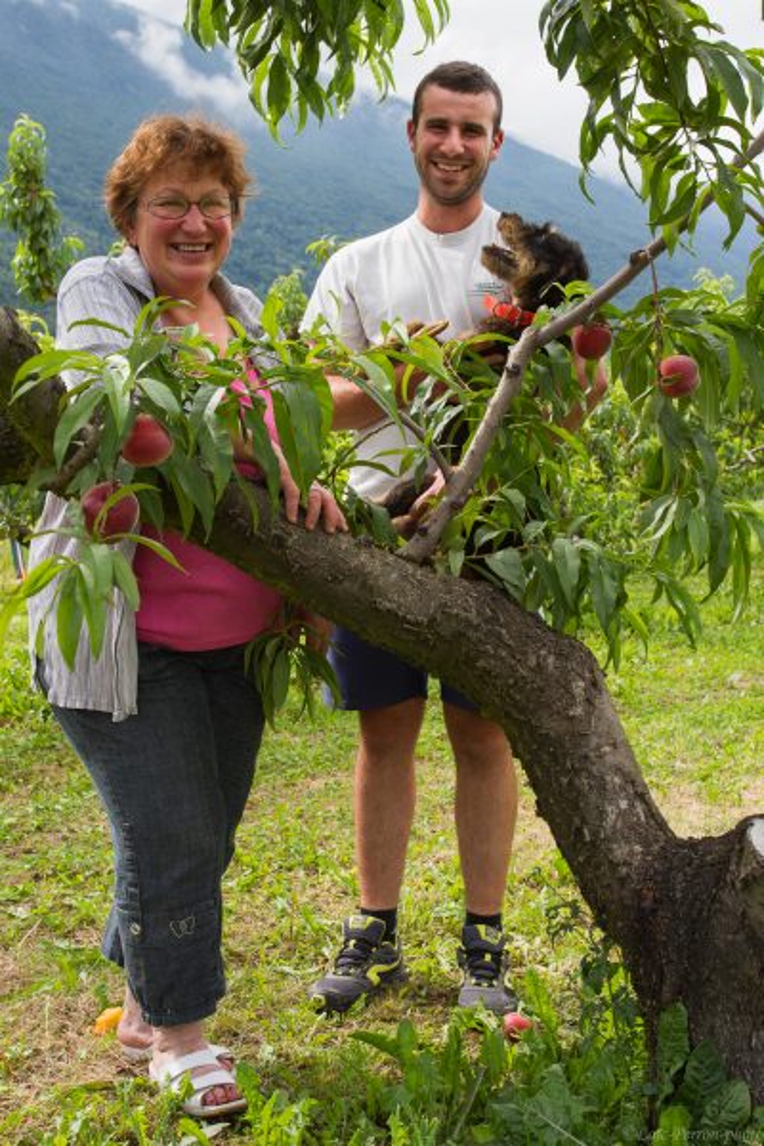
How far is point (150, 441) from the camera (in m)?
1.549
